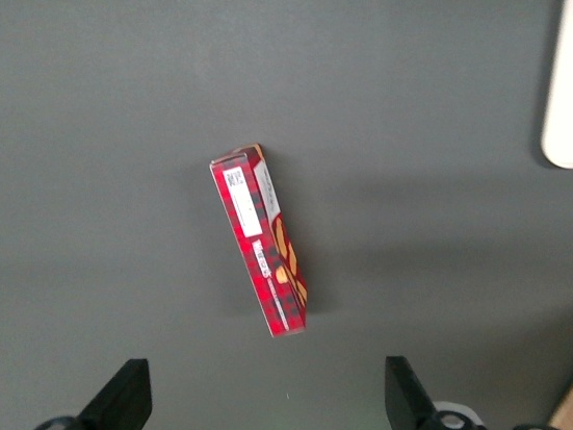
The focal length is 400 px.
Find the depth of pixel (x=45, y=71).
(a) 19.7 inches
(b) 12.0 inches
a
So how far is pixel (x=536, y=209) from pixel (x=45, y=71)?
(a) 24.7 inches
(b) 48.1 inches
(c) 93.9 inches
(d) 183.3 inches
a
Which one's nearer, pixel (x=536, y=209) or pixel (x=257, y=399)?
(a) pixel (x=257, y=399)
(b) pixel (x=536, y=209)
b
